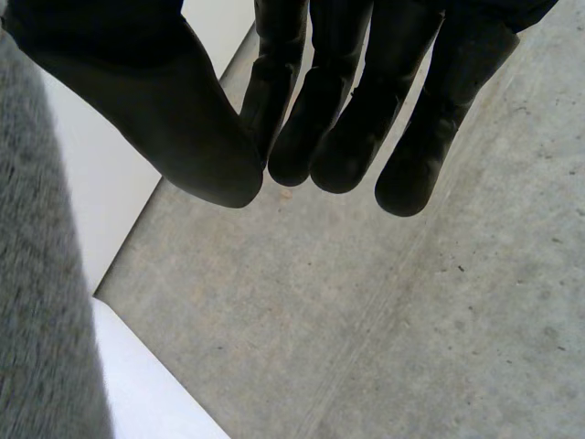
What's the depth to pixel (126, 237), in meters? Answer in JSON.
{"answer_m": 0.83}
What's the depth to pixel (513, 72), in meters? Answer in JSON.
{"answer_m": 0.57}
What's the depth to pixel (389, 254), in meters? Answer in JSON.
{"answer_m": 0.57}
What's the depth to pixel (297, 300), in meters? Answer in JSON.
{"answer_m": 0.62}
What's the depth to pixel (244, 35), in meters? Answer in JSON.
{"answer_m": 0.84}
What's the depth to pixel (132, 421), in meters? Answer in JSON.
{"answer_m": 0.52}
